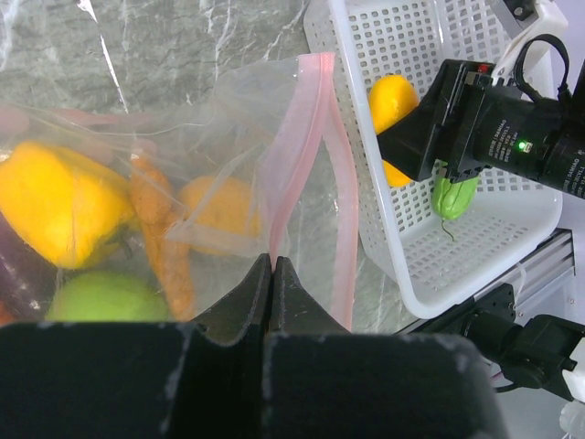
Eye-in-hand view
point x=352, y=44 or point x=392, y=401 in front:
point x=392, y=401
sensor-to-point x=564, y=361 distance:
39.5 cm
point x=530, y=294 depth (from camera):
60.9 cm
